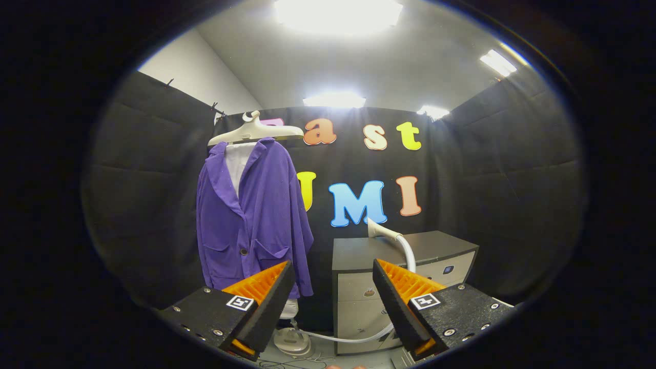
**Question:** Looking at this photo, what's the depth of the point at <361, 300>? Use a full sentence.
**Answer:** The distance from the camera to the point at <361, 300> is 14.3 inches.

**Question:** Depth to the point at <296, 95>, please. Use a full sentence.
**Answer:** The point at <296, 95> lies at roughly 110.5 inches from the camera.

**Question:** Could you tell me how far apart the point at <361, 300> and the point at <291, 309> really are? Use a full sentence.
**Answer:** Measured point to point, the point at <361, 300> and the point at <291, 309> are 8.9 inches apart.

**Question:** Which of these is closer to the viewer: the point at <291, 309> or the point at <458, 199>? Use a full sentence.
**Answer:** Looking at the point at <291, 309> and the point at <458, 199>, the camera sits closer to the point at <291, 309>.

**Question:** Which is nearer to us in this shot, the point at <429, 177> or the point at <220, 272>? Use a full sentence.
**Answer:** Comparing how far the point at <429, 177> and the point at <220, 272> are from the camera, the nearer is the point at <220, 272>.

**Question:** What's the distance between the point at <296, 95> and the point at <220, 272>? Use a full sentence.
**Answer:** The straight-line distance between the point at <296, 95> and the point at <220, 272> is 138.3 inches.

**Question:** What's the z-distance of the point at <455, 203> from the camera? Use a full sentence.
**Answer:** From the lens, the point at <455, 203> is about 36.9 inches away.

